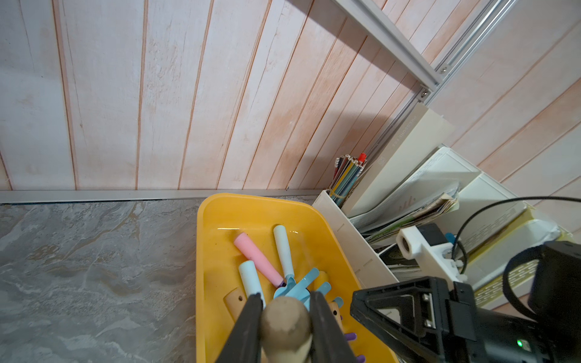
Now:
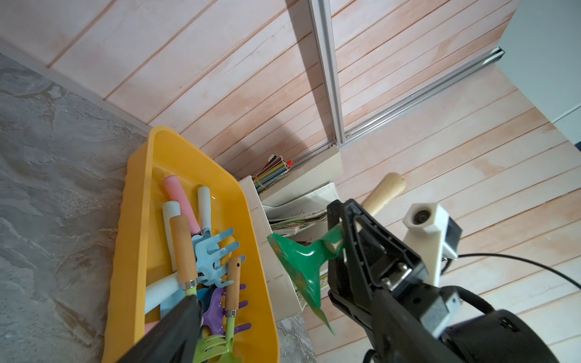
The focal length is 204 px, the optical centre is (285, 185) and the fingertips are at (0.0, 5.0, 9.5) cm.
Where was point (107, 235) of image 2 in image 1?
[194, 322]
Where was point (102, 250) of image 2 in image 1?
[192, 341]
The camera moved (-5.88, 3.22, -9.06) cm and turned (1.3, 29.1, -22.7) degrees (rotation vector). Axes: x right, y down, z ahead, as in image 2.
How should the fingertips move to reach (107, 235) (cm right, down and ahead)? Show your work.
Match in image 1: (194, 322)
Lens distortion: small
Corrected for the turn = (194, 322) rotated by (-1.3, -29.1, 22.7) degrees = (-90, 316)
Disparity in x = -90 - 107 = -197 px
Pixels from centre = -90 - 285 = -375 px
Depth = (focal length · move right - pixels from centre · move ahead) / disparity = (204 · (-5.88) - (-375) · (-9.06)) / (-197) = (-1199.52 - 3397.5) / (-197) = -4597.02 / (-197) = 23.3 cm
Right of the camera ≈ -20.4 cm
Down from the camera ≈ 5.3 cm
From the fingertips = (right, down, depth) - fingertips = (-20.4, 5.3, 23.3) - (0.0, 5.0, 9.5) = (-20.4, 0.3, 13.8) cm
If I closed now, would that point be between the fingertips? no
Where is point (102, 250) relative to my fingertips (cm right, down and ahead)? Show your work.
Match in image 1: (192, 341)
Lens distortion: small
Corrected for the turn = (192, 341) rotated by (-1.3, -29.1, 22.7) degrees = (-115, 349)
Disparity in x = -115 - 102 = -217 px
Pixels from centre = -115 - 285 = -400 px
Depth = (focal length · move right - pixels from centre · move ahead) / disparity = (204 · (-5.88) - (-400) · (-9.06)) / (-217) = (-1199.52 - 3624) / (-217) = -4823.52 / (-217) = 22.2 cm
Right of the camera ≈ -20.0 cm
Down from the camera ≈ 6.7 cm
From the fingertips = (right, down, depth) - fingertips = (-20.0, 6.7, 22.2) - (0.0, 5.0, 9.5) = (-20.0, 1.7, 12.7) cm
If I closed now, would that point be between the fingertips? no
